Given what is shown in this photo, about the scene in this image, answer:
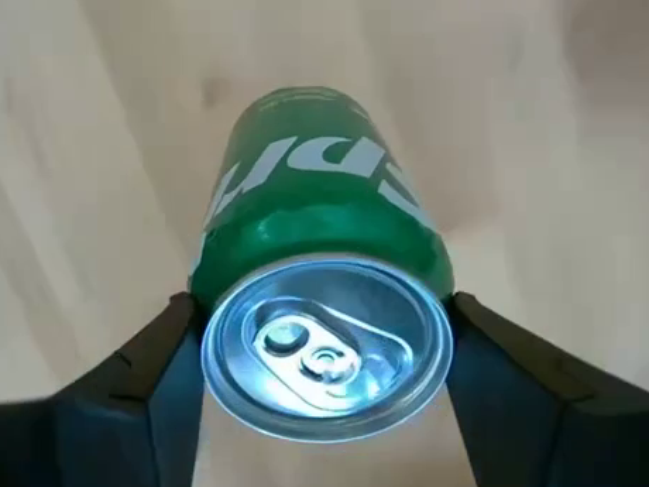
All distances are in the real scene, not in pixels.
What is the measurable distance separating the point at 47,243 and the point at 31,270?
0.023m

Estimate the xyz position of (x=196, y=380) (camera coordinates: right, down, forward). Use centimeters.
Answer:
(-2.6, 2.7, 9.0)

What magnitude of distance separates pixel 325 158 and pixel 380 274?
3.2 centimetres

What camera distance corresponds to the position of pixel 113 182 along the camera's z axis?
26.6cm

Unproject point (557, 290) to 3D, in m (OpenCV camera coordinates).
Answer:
(0.133, 0.027, 0.277)

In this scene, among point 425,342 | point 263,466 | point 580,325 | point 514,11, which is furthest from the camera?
point 263,466

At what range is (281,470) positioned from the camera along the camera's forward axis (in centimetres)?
31.2

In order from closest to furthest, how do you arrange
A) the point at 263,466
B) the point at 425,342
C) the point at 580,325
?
the point at 425,342
the point at 580,325
the point at 263,466

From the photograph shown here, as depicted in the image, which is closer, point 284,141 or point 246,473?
point 284,141

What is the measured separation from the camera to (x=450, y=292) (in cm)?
9.9

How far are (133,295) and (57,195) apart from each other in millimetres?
78

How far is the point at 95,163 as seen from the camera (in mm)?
264

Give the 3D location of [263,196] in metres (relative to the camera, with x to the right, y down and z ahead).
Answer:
(-0.013, -0.010, 0.096)

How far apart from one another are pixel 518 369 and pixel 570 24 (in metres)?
0.235

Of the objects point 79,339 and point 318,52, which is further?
point 79,339

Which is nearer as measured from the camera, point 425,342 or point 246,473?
point 425,342

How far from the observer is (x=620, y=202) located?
0.265m

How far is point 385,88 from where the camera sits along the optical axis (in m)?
0.252

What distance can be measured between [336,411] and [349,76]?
0.197 meters

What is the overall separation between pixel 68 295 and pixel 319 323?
255 millimetres

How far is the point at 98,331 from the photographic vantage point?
29.1cm

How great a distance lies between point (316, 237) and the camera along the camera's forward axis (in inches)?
3.52

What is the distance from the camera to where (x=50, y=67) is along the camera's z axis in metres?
0.251
